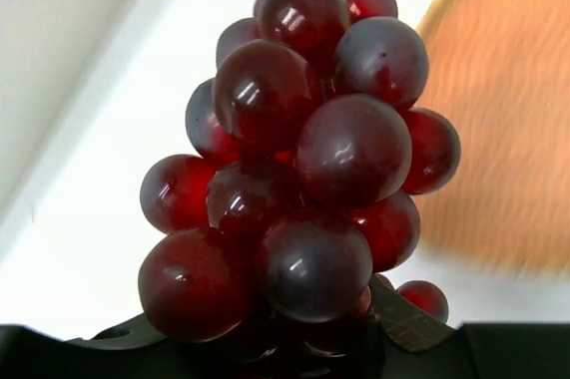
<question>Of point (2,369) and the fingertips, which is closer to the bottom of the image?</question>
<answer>Point (2,369) is nearer the bottom of the image than the fingertips.</answer>
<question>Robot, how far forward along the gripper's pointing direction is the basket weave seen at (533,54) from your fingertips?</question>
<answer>The basket weave seen at (533,54) is 0.143 m ahead.</answer>
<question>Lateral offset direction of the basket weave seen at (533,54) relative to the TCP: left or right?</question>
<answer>It's right for the basket weave seen at (533,54).</answer>
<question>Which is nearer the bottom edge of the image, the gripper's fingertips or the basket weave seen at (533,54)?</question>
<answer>The gripper's fingertips are closer to the bottom edge than the basket weave seen at (533,54).</answer>
